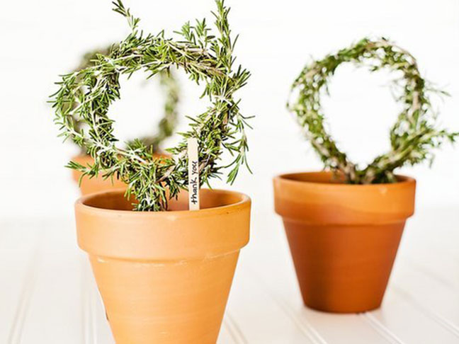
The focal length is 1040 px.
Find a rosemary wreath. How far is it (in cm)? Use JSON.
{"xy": [401, 133], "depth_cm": 77.0}
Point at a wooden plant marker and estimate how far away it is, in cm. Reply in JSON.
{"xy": [193, 175], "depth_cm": 62.7}
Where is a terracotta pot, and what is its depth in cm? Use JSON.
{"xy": [342, 237], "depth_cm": 73.3}
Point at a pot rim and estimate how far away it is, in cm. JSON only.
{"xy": [164, 213], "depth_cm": 60.7}
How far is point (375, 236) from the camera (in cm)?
73.6
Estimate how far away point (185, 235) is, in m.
0.608
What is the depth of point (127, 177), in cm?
64.7
